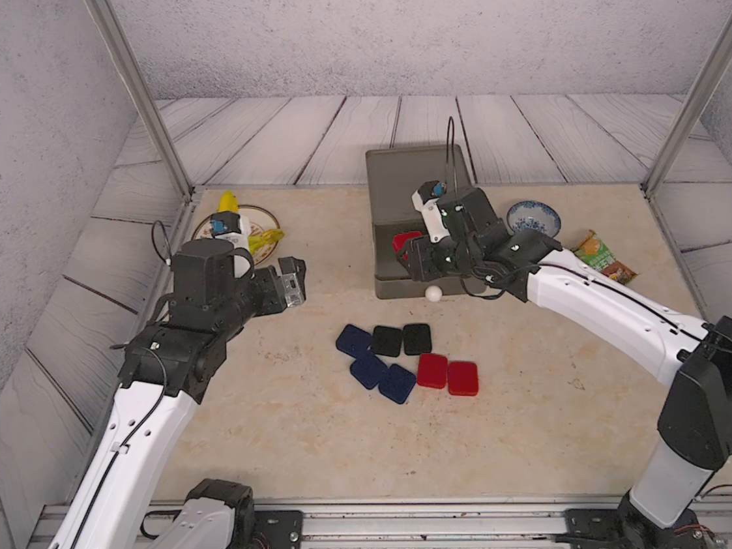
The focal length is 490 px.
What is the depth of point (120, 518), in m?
0.408
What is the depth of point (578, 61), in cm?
102.0
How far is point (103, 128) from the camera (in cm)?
93.9
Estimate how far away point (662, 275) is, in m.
1.070
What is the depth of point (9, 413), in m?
0.697
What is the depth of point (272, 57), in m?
1.011
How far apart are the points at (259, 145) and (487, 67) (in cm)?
55.8
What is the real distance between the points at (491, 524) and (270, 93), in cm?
91.4
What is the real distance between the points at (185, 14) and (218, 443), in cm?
78.8
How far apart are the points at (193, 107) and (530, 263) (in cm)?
85.1
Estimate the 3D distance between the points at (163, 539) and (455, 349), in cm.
56.6
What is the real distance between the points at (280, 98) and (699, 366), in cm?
92.1
